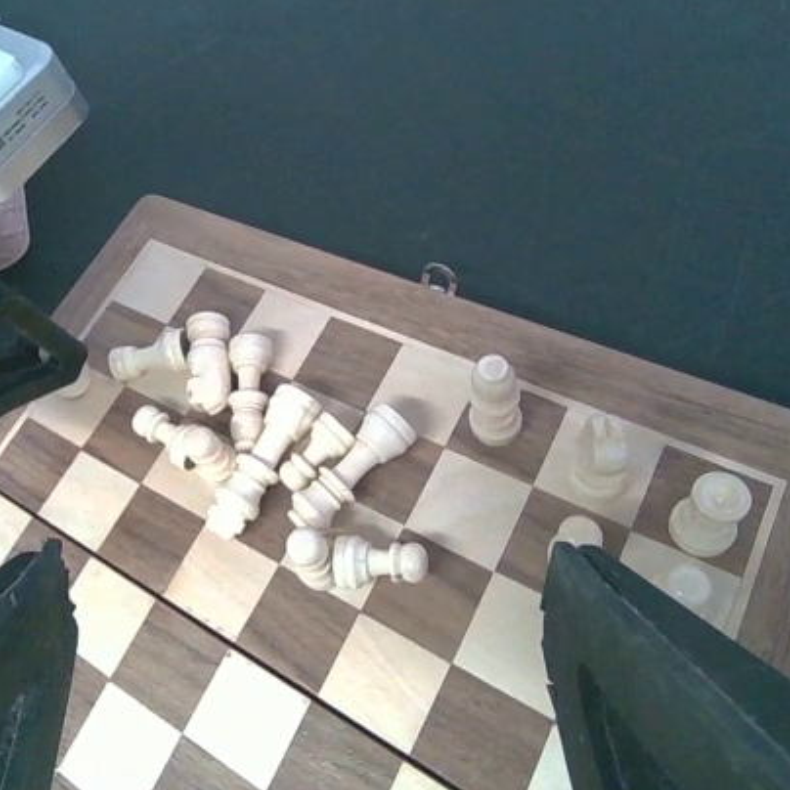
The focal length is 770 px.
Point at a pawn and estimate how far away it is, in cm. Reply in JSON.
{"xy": [495, 419], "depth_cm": 23.9}
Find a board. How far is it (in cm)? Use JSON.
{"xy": [386, 685], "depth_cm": 22.4}
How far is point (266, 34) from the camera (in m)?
0.426
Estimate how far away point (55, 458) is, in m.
0.293
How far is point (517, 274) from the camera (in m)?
0.309
